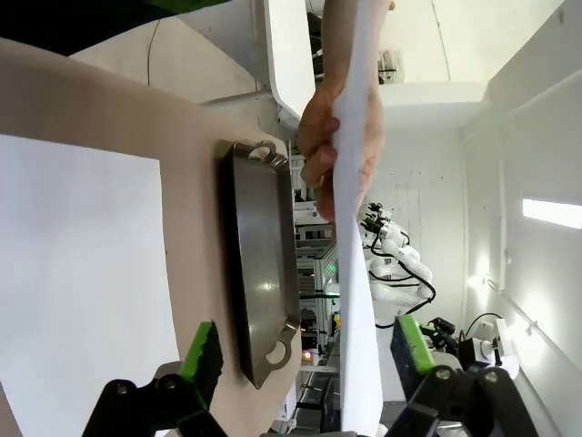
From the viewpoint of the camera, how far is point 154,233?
31.5 centimetres

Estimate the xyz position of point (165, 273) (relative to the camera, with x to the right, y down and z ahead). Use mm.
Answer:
(-137, 44, 330)

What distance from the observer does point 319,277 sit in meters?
2.02

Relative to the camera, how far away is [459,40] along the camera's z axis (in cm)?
374.7

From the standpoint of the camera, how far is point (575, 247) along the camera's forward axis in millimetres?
1804

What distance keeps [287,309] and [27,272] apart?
1.923ft

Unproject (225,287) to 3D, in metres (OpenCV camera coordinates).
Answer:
(-0.099, 0.080, 0.465)

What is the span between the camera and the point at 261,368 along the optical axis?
535mm

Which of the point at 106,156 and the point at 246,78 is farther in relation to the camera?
the point at 246,78

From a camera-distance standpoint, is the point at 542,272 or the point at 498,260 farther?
the point at 498,260

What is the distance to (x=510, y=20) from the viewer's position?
132.70 inches

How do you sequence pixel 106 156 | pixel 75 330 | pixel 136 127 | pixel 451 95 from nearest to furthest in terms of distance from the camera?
pixel 75 330 < pixel 106 156 < pixel 136 127 < pixel 451 95

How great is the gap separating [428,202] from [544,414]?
3496 millimetres

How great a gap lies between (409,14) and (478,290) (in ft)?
13.69

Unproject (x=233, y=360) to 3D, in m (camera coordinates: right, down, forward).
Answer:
(-0.092, 0.194, 0.466)

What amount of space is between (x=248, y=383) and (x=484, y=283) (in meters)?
4.31

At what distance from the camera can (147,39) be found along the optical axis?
1412 mm

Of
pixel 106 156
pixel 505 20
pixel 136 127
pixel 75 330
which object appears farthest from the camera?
pixel 505 20

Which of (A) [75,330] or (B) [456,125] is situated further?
(B) [456,125]

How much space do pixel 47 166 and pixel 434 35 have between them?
5.13 m

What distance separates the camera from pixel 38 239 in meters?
0.18

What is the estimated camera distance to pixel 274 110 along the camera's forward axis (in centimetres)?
328.2

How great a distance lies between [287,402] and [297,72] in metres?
1.96
